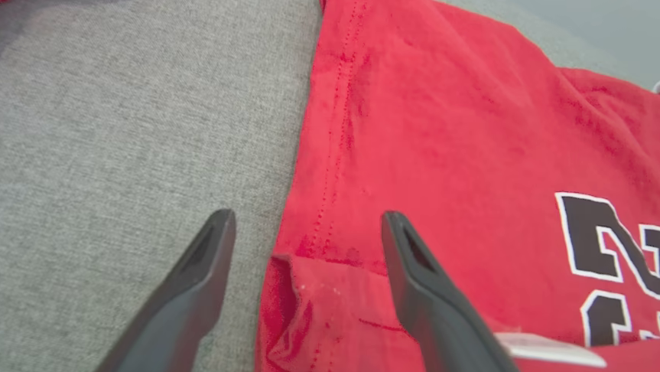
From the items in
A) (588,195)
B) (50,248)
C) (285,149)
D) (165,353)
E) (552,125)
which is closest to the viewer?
(165,353)

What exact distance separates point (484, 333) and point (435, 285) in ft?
0.045

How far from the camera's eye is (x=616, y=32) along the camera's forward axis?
2.078 feet

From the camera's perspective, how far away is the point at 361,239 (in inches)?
5.54

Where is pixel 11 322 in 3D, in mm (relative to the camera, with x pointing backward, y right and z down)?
(-96, -92, 39)

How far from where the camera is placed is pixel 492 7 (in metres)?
0.285

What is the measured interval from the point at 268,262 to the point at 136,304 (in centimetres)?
4.3

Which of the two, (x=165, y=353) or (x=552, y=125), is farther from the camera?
(x=552, y=125)

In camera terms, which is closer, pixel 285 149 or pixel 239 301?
pixel 239 301

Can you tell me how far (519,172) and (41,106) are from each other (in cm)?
20.8

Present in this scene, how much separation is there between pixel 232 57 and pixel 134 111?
50 mm

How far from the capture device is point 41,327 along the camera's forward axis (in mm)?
98

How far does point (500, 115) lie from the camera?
0.659ft

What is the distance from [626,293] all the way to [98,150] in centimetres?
23.6

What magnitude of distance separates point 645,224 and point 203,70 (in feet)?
0.779

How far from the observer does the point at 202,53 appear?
160 mm

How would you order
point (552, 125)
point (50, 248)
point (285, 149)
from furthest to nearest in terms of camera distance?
point (552, 125) > point (285, 149) > point (50, 248)

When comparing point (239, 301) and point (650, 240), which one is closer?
point (239, 301)

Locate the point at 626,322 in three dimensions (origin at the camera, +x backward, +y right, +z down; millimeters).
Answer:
(-173, 134, 62)

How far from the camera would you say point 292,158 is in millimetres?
152

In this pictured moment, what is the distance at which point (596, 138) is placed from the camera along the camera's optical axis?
0.229m

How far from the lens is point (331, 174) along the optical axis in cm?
14.8

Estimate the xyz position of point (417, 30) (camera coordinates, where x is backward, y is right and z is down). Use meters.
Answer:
(-0.193, 0.043, -0.078)
